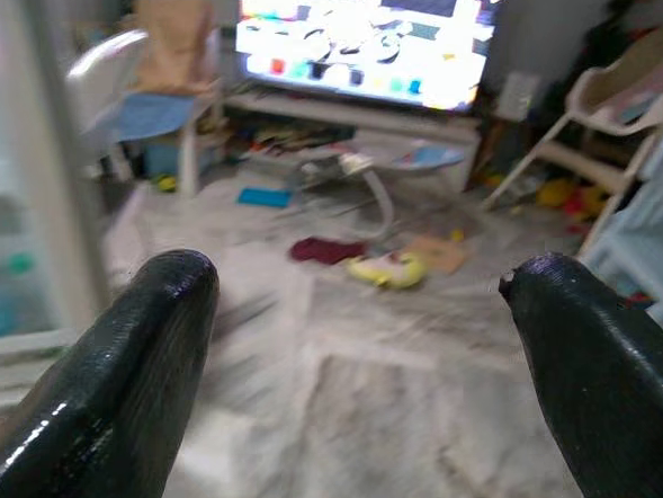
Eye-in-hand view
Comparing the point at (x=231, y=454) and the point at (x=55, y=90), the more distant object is the point at (x=231, y=454).
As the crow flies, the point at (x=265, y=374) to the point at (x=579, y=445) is 1056mm.
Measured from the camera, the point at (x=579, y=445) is 77mm away.
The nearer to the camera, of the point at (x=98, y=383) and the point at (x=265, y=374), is the point at (x=98, y=383).
